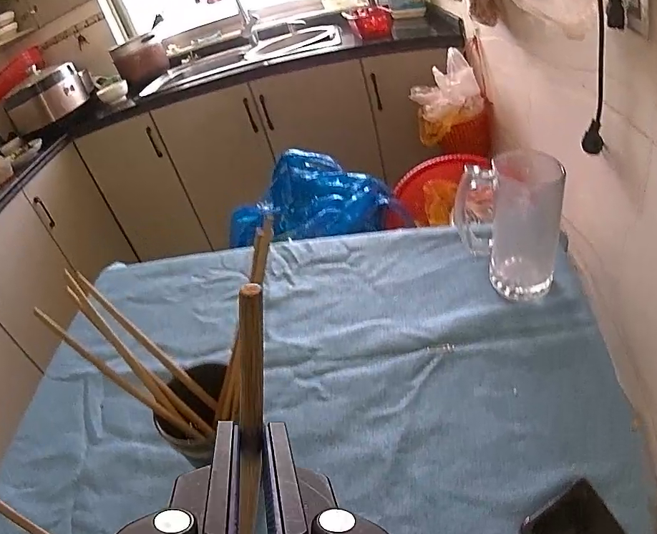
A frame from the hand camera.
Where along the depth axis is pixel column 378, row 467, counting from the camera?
About 35.7cm.
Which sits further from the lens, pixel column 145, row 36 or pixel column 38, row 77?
Pixel column 145, row 36.
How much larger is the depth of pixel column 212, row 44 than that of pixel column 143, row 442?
About 130.5cm.
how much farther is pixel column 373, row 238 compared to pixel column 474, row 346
About 16.6cm.
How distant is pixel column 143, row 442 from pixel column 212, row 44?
About 177.9cm.
